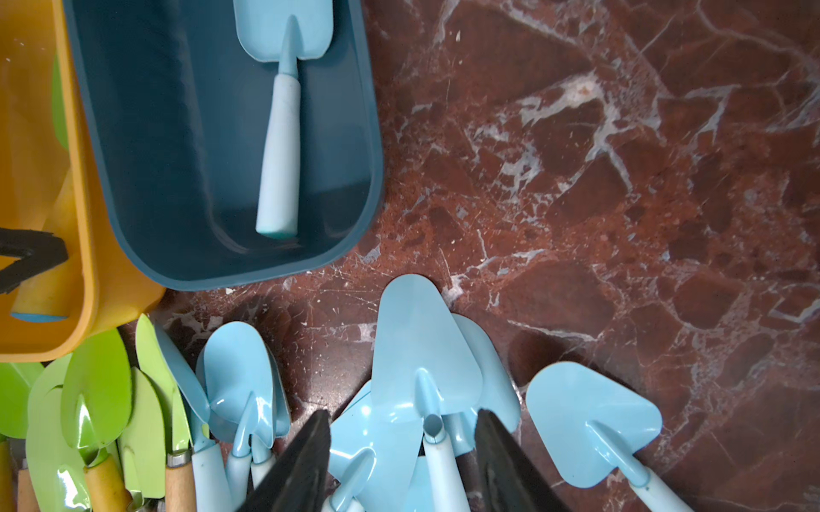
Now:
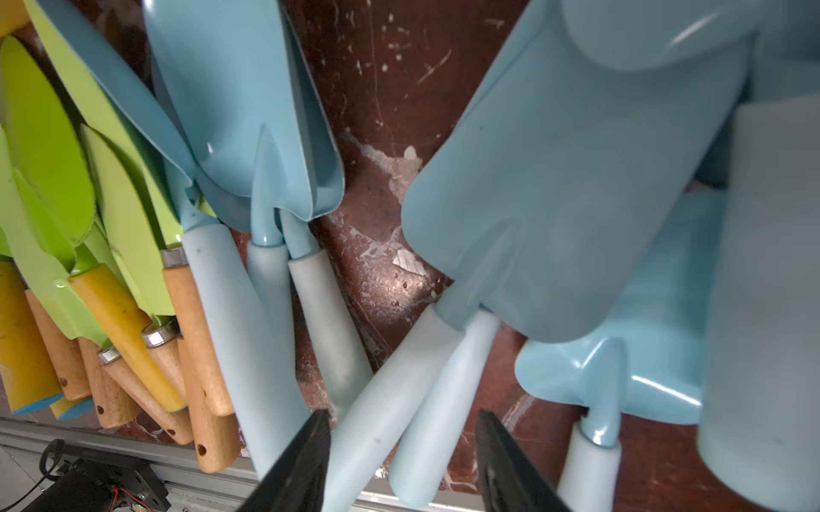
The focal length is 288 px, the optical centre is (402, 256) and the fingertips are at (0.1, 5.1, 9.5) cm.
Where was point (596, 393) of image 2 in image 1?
out of view
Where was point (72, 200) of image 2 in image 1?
[112, 417]
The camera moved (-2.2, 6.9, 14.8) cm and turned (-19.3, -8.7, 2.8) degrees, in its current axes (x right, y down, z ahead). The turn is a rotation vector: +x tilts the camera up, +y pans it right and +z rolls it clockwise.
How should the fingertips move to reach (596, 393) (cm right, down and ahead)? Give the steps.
Same point in image 1: out of view, so can't triangulate
Depth by eye ≈ 11.7 cm
Right of the camera ≈ 8.0 cm
Down from the camera ≈ 5.2 cm
Offset = (right, down, depth) − fingertips = (8.0, 5.2, 11.7) − (0.1, 5.1, 9.5) = (7.9, 0.1, 2.2) cm
Between the fingers? no
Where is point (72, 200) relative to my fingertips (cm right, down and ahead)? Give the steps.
Same point in image 1: (112, 417)
Lens distortion: small
With the camera's turn undone = (112, 417) rotated by (19.3, 8.7, -2.8) degrees = (218, 305)
Shift in x = 218 − 72 = 146 px
Pixels from centre = 218 − 402 = -184 px
Depth = (focal length × move right − pixels from centre × move ahead) ÷ shift = (288 × (-2.2) − (-184) × 14.8) ÷ 146 = (-633.6 − (-2723.2)) ÷ 146 = 2089.6 ÷ 146 = 14.3 cm
Right of the camera ≈ -16.4 cm
Down from the camera ≈ -2.6 cm
Offset = (right, down, depth) − fingertips = (-16.4, -2.6, 14.3) − (0.1, 5.1, 9.5) = (-16.5, -7.7, 4.8) cm
Between the fingers? no
